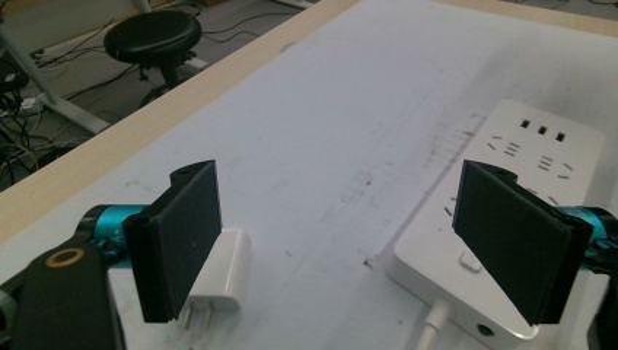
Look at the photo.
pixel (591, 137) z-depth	26.4 cm
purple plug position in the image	can't see any purple plug
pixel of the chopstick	not in view
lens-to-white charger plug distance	20.3 cm
